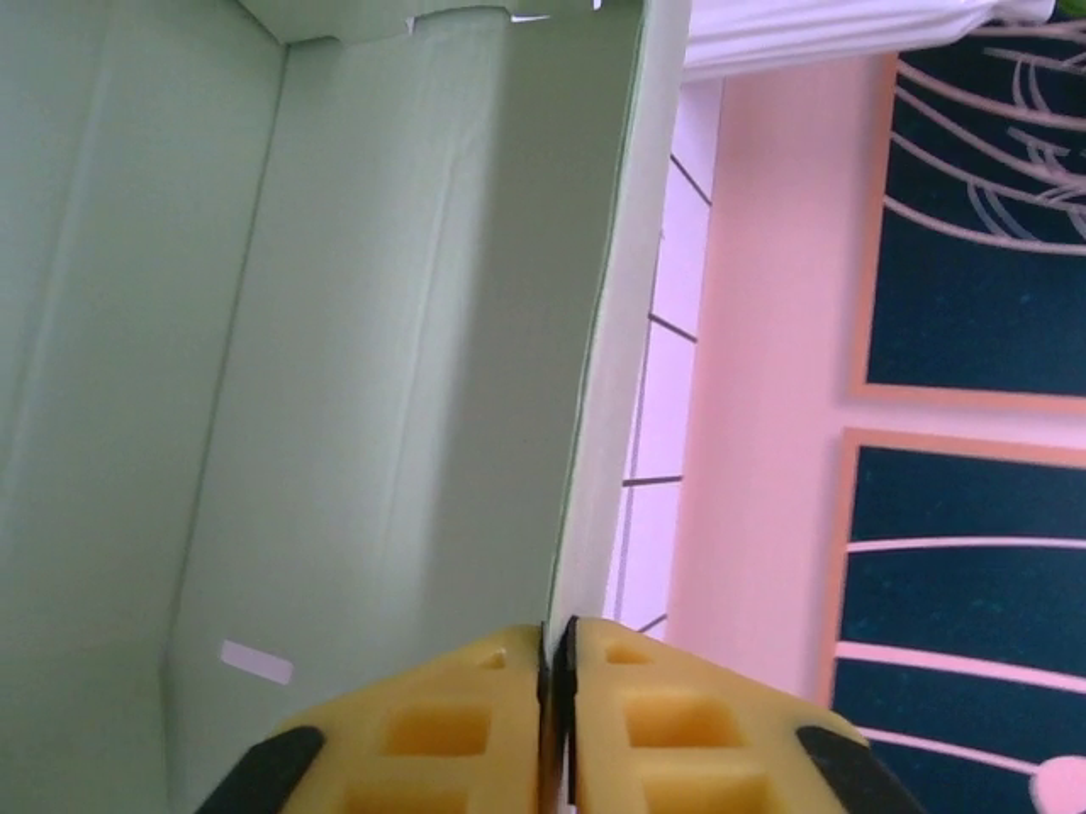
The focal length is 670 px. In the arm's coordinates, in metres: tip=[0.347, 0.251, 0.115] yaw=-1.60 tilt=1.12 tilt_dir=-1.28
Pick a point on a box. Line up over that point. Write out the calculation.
Box: pixel (326, 301)
Where the gripper would land: (44, 525)
Gap right in the image ≈ 0.059 m
Gap up in the image ≈ 0.050 m
Image right, in the arm's axes = (cos(yaw), sin(yaw)) = (cos(-1.60), sin(-1.60)) = (-0.029, -1.000)
Image up, in the arm's axes = (-sin(yaw), cos(yaw)) = (1.000, -0.029)
Move = gap right · image right + gap up · image up = 0.059 · (-0.029, -1.000) + 0.050 · (1.000, -0.029) = (0.048, -0.060) m
Target = tip + move = (0.347, 0.251) + (0.048, -0.060) = (0.395, 0.191) m
Distance to move = √(0.048² + (-0.060)²) = 0.077 m
Lined up before the move (within 0.02 m)? 0.077 ≥ 0.02, so no
